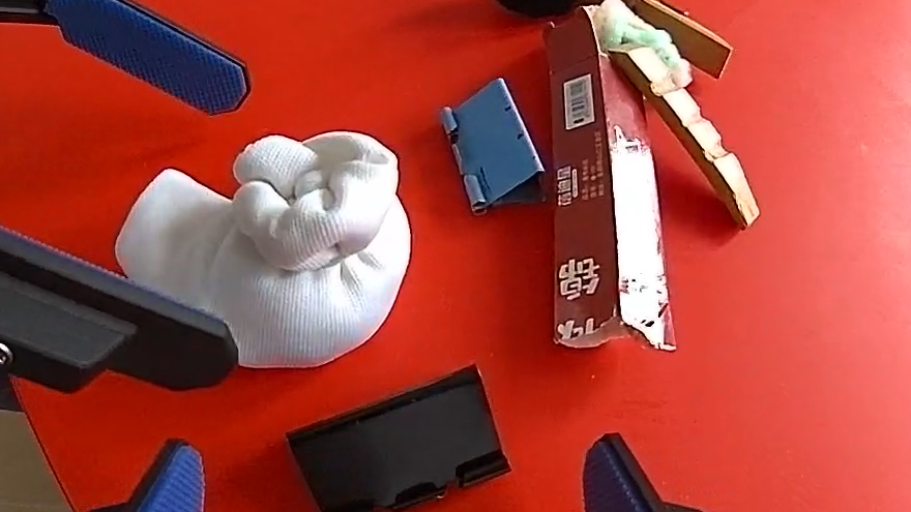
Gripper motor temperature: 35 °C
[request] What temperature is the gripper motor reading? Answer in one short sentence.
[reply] The gripper motor is reading 35 °C.
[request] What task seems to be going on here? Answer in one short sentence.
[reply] A robot seems to be picking up or sorting assorted items on a table.
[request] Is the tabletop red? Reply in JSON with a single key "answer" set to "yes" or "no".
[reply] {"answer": "yes"}
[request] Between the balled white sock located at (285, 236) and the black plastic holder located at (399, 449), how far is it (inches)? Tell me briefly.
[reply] roughly 2 inches
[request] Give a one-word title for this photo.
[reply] Clutter
